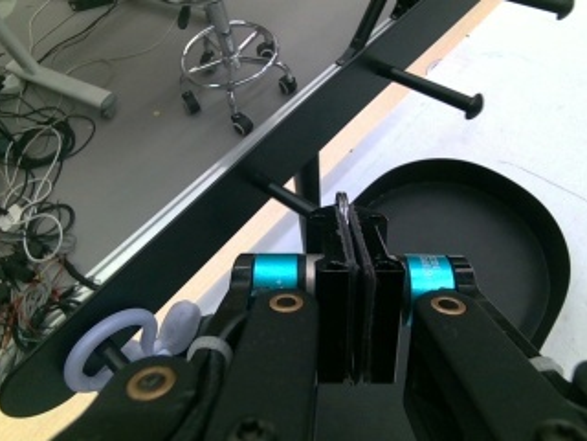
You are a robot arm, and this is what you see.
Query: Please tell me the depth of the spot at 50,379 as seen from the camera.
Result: 4.2 inches
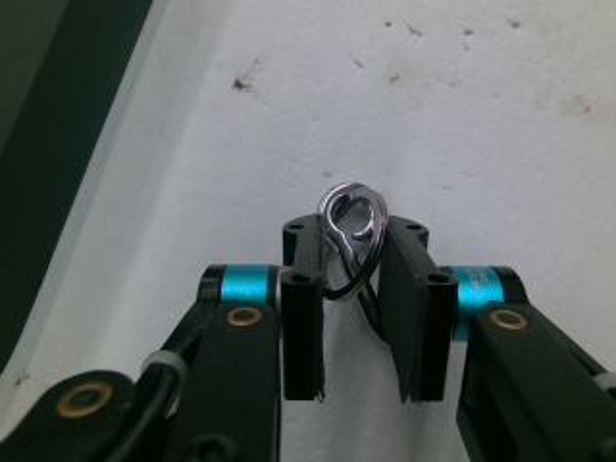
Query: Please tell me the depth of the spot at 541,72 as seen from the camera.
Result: 4.8 inches
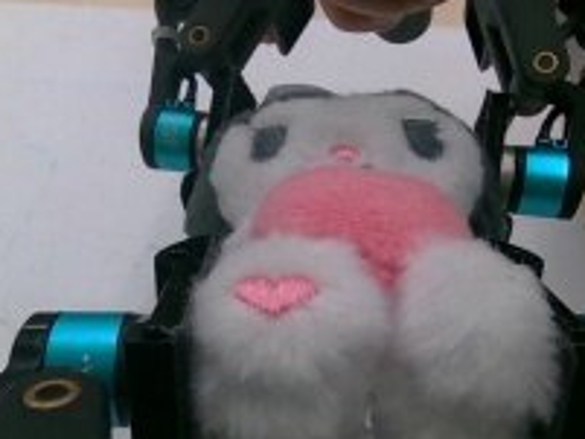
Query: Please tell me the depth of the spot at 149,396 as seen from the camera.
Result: 3.0 inches
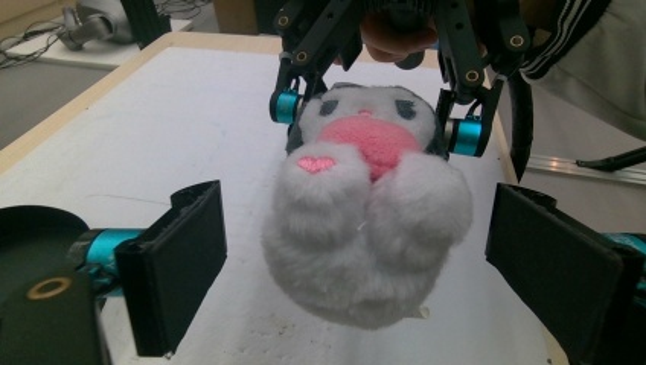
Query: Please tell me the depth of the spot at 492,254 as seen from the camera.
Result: 3.8 inches
